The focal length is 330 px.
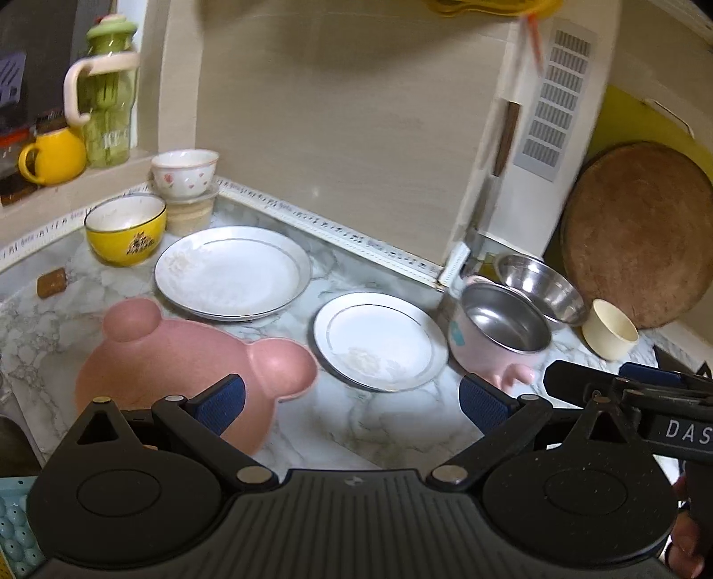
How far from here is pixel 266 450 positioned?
25.9 cm

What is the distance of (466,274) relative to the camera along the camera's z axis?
558 millimetres

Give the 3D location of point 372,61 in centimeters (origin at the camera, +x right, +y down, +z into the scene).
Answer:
(2.3, -27.6, 32.1)

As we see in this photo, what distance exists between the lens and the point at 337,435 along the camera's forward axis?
0.29 m

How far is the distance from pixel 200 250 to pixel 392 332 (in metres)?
0.29

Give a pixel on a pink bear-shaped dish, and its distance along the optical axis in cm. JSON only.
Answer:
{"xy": [178, 363], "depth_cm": 30.0}

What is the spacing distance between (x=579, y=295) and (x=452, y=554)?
0.59 m

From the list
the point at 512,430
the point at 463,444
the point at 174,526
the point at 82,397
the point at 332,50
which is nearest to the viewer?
the point at 174,526

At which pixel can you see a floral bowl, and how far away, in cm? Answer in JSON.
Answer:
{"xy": [183, 173], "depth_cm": 41.6}

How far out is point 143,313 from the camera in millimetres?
321

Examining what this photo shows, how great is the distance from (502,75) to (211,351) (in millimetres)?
415

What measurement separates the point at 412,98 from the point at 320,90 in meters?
0.12

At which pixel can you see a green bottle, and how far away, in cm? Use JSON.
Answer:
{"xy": [106, 89], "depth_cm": 32.6}

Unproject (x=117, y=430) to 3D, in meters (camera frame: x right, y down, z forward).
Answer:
(-0.062, 0.035, 0.067)

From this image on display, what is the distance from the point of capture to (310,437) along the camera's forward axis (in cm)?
27.8

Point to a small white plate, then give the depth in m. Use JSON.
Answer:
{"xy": [380, 340], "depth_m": 0.391}

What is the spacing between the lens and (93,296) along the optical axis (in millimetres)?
347

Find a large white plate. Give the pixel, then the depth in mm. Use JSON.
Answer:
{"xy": [232, 273], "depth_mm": 439}

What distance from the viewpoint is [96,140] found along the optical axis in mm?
361

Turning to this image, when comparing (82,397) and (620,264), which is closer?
(82,397)

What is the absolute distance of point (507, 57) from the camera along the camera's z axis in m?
0.25

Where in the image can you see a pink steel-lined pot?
(498, 336)

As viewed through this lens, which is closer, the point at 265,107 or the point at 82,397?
the point at 82,397
